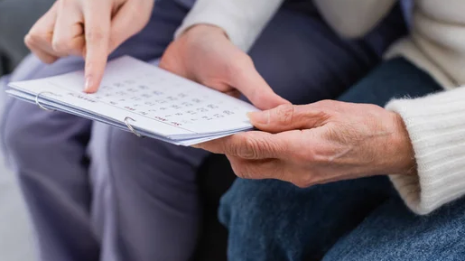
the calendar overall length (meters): 0.195
